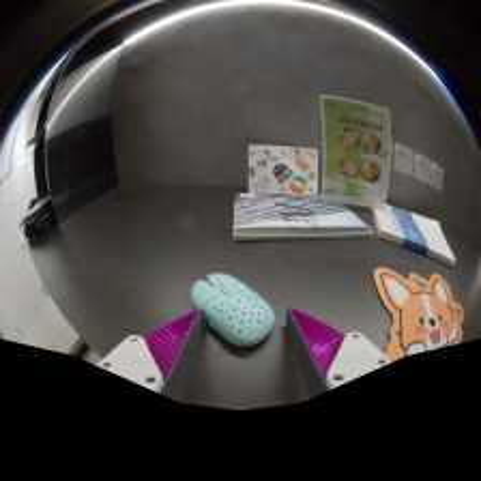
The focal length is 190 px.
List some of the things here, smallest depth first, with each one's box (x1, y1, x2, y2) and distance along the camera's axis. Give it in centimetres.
1. teal computer mouse: [191, 273, 275, 348]; 16.0 cm
2. green menu sign: [320, 94, 391, 206]; 36.9 cm
3. white book: [232, 193, 374, 240]; 39.9 cm
4. white illustrated card: [247, 144, 318, 195]; 51.6 cm

